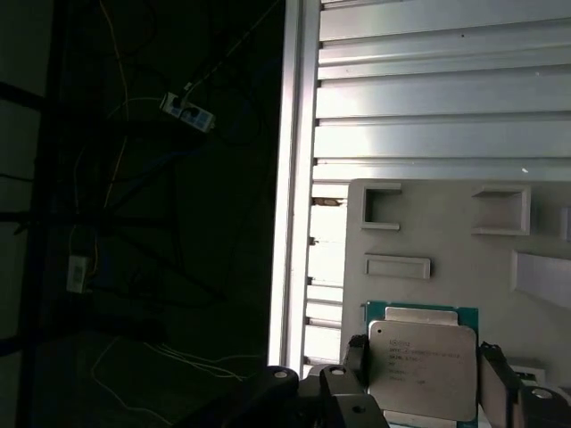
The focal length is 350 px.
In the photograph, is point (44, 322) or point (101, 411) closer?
point (101, 411)

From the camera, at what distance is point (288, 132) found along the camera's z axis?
0.354 metres

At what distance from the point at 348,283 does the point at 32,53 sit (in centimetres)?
145.5

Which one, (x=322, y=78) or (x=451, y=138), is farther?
(x=322, y=78)

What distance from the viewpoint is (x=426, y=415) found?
13.5 centimetres

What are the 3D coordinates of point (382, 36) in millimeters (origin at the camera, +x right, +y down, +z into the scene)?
(94, -177, 336)

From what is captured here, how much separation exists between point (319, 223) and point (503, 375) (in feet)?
0.784

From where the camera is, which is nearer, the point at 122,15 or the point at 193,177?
the point at 193,177

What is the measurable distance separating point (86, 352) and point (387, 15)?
4.651 ft

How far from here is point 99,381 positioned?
1252mm

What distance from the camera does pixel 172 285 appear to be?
1.190 meters

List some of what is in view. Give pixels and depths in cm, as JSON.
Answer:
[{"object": "cpu", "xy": [422, 358], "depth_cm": 14.2}]

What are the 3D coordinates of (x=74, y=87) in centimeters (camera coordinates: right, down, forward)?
(-79.4, -50.5, 132.7)

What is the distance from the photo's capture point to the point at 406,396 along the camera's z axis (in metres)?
0.139

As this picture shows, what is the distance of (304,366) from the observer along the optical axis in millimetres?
345

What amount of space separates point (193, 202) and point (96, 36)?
757 mm

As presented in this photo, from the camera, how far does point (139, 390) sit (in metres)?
1.204

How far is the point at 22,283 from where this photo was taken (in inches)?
50.16
